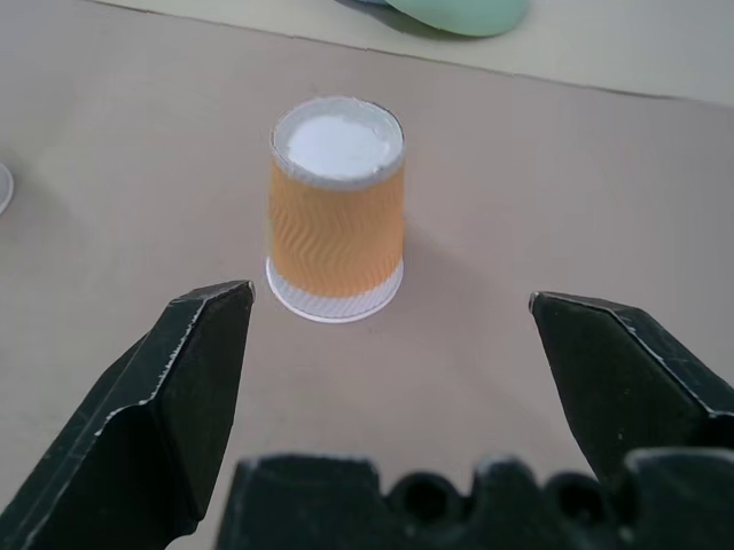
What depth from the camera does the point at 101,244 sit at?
0.240 metres

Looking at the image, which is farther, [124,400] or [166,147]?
[166,147]

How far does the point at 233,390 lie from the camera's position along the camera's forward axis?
86mm

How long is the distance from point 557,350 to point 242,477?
0.226 feet

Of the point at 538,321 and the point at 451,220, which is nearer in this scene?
the point at 538,321

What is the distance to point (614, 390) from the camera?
0.243ft

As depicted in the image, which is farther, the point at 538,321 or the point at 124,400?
the point at 538,321

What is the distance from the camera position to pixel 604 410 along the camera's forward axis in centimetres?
7.7

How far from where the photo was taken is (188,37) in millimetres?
372

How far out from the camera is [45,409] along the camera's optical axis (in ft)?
0.621

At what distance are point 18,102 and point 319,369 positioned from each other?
0.937ft

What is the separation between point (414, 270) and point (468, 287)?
0.029 m

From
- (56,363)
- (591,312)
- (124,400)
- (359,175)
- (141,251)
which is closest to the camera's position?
(124,400)

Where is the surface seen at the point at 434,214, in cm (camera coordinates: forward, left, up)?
(26.8, -4.1, 3.5)

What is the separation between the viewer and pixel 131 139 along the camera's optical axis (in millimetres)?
291

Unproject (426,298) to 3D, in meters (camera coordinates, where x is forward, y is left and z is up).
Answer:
(0.234, -0.031, -0.013)

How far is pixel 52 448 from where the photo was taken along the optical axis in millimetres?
54

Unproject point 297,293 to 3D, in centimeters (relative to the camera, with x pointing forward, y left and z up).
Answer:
(21.7, 3.2, -1.0)

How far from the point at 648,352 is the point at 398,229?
151 mm

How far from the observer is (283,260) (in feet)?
0.683

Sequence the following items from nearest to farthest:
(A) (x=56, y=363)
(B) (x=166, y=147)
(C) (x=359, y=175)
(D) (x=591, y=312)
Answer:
(D) (x=591, y=312), (C) (x=359, y=175), (A) (x=56, y=363), (B) (x=166, y=147)

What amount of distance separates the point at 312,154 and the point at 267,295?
0.084 m

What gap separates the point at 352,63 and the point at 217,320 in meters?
0.338
